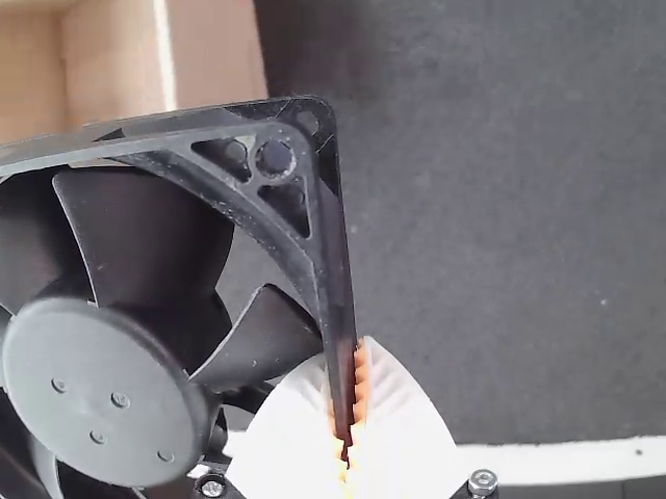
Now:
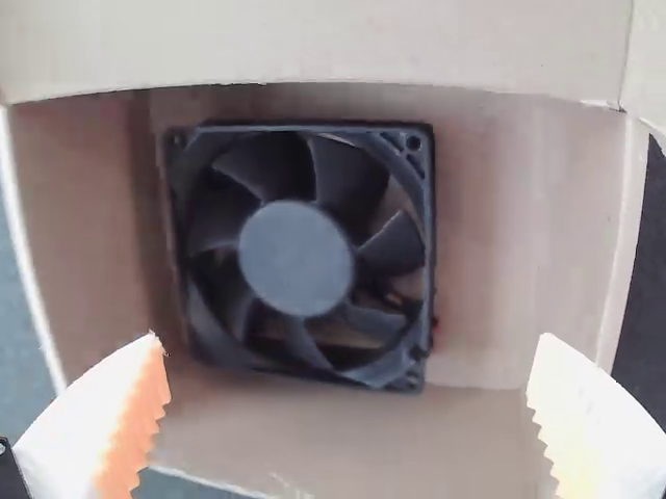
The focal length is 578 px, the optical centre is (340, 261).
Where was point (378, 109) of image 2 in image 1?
out of view
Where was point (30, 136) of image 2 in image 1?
out of view
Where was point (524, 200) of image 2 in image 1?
out of view
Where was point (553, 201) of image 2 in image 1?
out of view
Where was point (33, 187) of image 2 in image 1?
out of view
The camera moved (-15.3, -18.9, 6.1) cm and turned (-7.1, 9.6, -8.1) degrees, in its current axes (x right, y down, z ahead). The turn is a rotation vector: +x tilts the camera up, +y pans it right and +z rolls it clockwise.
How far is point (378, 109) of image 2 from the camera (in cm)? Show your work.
Match in image 1: out of view, so can't triangulate
Estimated depth ≈ 20.4 cm
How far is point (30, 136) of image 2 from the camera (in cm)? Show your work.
Match in image 1: out of view, so can't triangulate
Estimated depth ≈ 15.3 cm
